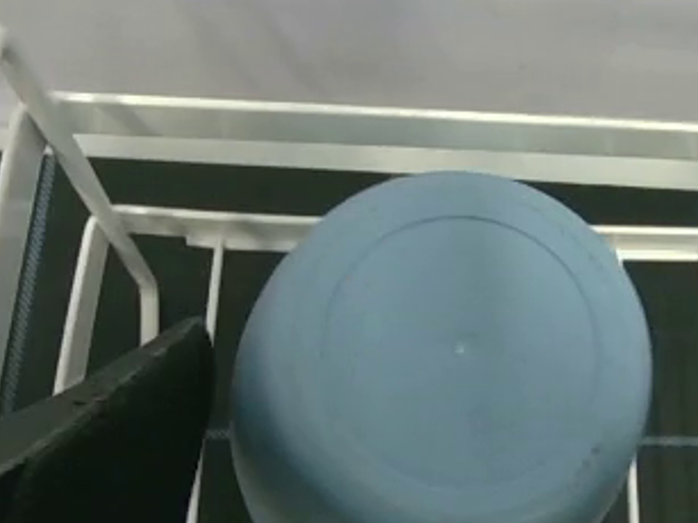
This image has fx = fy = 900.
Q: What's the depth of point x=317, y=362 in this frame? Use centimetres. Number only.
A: 11.6
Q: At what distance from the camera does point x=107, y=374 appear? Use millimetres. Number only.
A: 130
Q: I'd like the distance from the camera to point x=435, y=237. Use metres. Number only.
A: 0.121
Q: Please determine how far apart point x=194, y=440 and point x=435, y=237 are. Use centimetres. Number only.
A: 5.3
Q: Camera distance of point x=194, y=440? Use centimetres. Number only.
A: 14.5
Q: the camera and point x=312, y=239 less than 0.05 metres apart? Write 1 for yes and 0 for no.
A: 0
